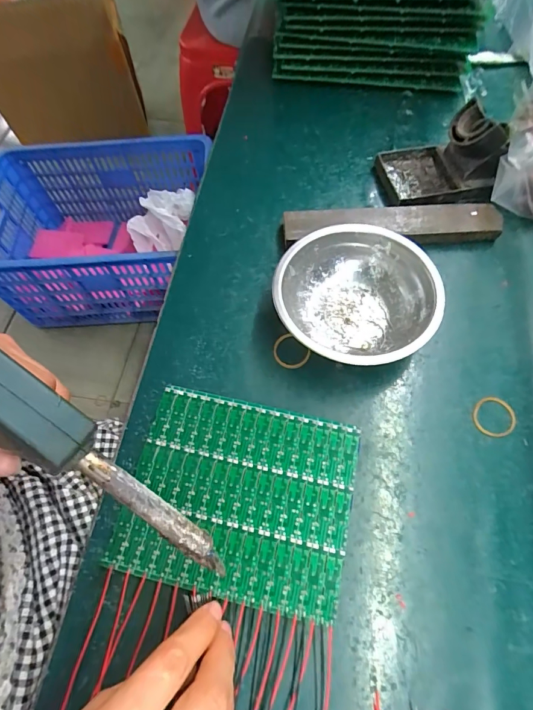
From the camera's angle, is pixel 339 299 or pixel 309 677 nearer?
pixel 309 677

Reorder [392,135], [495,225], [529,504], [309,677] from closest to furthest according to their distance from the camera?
[309,677]
[529,504]
[495,225]
[392,135]

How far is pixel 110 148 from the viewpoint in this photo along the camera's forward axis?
1.01 metres

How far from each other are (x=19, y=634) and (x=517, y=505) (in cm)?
37.7

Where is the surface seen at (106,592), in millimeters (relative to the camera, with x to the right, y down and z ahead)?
(-104, 154, 249)

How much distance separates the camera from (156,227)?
1086 millimetres

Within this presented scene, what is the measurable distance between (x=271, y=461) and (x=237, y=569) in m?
0.07

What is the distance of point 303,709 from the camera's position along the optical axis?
224 millimetres

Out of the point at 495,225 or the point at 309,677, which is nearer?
the point at 309,677

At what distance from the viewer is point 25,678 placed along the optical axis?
0.919 feet

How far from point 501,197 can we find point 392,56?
0.748 feet

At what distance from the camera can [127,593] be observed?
9.80 inches

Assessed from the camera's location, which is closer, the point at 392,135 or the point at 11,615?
the point at 11,615

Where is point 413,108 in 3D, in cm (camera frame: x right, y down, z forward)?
(16.9, -28.5, 44.3)

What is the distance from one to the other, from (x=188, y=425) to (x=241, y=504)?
0.07m

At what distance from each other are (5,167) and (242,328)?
1.04m

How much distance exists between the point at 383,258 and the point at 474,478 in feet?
0.61

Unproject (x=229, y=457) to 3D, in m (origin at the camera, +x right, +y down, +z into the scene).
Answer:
(-0.026, 0.073, 0.273)

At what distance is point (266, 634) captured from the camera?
0.24 m

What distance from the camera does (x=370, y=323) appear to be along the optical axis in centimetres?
32.7

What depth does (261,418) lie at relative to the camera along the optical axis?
0.28 m

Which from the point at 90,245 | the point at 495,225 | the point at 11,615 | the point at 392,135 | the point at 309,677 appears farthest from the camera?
the point at 90,245

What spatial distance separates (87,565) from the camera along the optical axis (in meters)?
0.26
